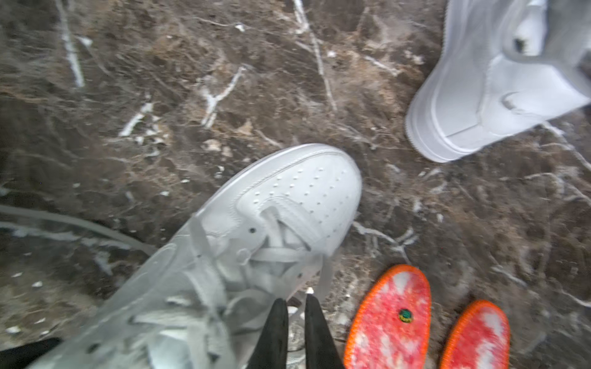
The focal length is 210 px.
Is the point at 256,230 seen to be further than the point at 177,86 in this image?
No

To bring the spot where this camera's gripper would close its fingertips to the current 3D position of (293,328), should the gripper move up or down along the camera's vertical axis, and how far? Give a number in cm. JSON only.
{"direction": "down", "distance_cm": 7.2}

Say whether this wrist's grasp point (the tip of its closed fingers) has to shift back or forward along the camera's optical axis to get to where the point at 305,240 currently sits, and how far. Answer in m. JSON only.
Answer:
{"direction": "forward", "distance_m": 0.051}

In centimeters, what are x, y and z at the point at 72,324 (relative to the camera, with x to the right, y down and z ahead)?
(-18.0, 10.2, 16.8)

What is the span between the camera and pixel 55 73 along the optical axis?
0.605 ft

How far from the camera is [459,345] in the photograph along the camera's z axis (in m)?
0.213

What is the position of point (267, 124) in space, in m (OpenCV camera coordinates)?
(-0.025, -0.062, 0.211)

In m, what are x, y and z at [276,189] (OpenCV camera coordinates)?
(-0.012, 0.000, 0.153)

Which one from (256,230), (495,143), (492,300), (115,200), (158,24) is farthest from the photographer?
(495,143)

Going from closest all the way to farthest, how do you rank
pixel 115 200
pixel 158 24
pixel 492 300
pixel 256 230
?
pixel 256 230
pixel 115 200
pixel 158 24
pixel 492 300

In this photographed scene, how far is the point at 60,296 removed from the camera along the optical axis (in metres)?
0.169

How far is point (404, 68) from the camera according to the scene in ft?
0.804

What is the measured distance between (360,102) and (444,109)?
3.10 inches

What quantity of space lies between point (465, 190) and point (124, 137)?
1.191 feet

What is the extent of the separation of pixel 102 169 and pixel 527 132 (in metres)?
0.482

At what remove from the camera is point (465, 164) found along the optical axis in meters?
0.246

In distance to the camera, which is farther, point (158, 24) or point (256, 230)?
point (158, 24)

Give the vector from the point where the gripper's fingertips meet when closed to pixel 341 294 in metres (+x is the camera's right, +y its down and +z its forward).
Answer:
(0.048, 0.047, 0.112)

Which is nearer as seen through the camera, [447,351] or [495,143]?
[447,351]

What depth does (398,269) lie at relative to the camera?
21.1 centimetres

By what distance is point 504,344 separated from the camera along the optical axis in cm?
22.1

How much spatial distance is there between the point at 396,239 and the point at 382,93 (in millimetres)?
153

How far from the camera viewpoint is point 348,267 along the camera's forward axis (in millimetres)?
211

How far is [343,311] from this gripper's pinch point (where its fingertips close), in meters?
0.136

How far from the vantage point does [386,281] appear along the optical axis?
0.682ft

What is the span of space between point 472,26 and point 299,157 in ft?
0.689

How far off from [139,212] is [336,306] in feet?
0.661
